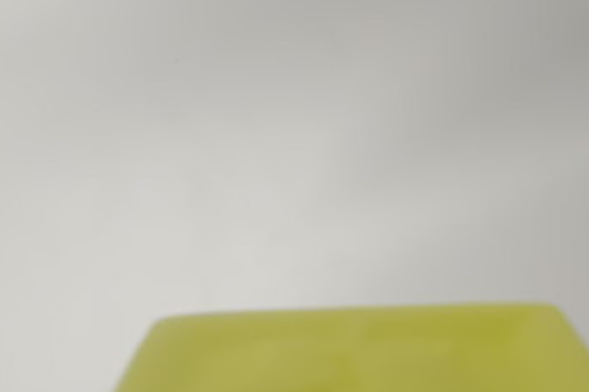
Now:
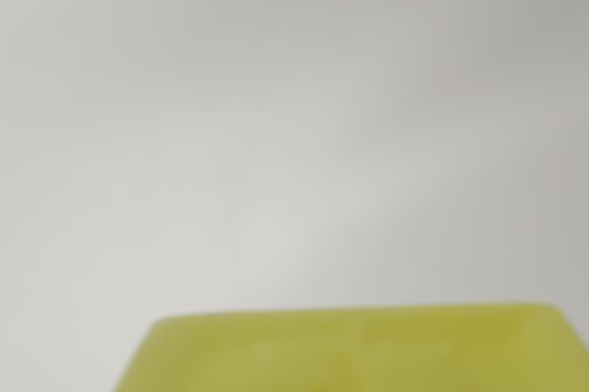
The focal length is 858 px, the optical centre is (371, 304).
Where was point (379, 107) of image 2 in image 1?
[378, 121]
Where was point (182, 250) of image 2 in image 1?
[148, 287]
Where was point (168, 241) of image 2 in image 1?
[132, 277]
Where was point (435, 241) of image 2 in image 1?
[444, 277]
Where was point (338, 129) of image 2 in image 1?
[330, 147]
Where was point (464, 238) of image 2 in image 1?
[477, 273]
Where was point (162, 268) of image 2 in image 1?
[124, 309]
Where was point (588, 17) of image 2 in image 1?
out of view
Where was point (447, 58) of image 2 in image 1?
[458, 63]
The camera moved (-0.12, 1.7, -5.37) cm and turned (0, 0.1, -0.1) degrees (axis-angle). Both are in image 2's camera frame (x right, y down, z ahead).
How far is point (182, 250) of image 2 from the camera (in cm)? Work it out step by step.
In image 1: (148, 287)
Lens distortion: small
Without the rotation = (148, 287) rotated by (0, -0.1, 0.1) degrees = (146, 287)
Disparity in y = 287 - 250 = 37 px
Pixels from centre = 287 - 304 = -17 px
Depth = (focal length × move down - pixels from centre × move ahead) / disparity = (858 × 1.7 - (-17) × (-5.37)) / 37 = (1458.6 - 91.29) / 37 = 1367.31 / 37 = 37.0 cm
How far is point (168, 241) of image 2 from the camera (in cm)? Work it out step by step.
In image 1: (132, 277)
Lens distortion: small
Without the rotation = (132, 277) rotated by (0, -0.1, 0.1) degrees = (130, 277)
Disparity in x = 130 - 168 = -38 px
Pixels from centre = 130 - 371 = -241 px
Depth = (focal length × move right - pixels from centre × move ahead) / disparity = (858 × (-0.12) - (-241) × (-5.37)) / (-38) = (-102.96 - 1294.17) / (-38) = -1397.13 / (-38) = 36.8 cm
